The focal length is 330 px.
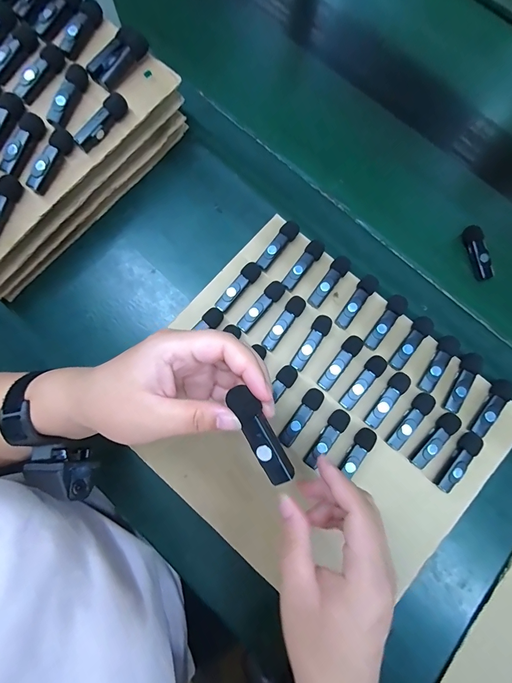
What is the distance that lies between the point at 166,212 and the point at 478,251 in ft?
1.188

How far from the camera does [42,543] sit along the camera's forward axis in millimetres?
235

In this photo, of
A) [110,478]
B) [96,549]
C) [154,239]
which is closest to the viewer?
[96,549]

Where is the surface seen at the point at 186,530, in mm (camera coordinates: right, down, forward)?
(-68, 186, 322)

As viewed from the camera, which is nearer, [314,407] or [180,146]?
[314,407]

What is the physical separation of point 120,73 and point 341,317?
340mm

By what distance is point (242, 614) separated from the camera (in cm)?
27.9

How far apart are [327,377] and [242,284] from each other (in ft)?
0.442

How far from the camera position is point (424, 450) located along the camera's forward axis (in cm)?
32.3

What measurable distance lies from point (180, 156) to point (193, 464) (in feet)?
1.180

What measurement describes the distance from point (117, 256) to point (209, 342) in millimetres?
249

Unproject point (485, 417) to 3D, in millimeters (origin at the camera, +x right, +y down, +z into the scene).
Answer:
(231, 76, 328)

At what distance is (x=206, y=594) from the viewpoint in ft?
0.979

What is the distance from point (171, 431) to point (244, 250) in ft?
0.796

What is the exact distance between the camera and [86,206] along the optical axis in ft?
1.186

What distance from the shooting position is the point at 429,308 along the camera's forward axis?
0.364 metres

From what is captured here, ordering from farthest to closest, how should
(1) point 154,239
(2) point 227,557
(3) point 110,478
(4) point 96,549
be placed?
(1) point 154,239, (3) point 110,478, (2) point 227,557, (4) point 96,549

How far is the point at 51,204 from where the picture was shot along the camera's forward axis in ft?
1.075

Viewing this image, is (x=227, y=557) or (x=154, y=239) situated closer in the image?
(x=227, y=557)

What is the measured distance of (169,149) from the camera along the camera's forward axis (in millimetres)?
398

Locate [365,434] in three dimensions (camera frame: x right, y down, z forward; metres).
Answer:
(0.110, 0.094, 0.329)

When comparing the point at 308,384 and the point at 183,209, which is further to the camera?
the point at 183,209

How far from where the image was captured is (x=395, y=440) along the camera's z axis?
32.9 cm
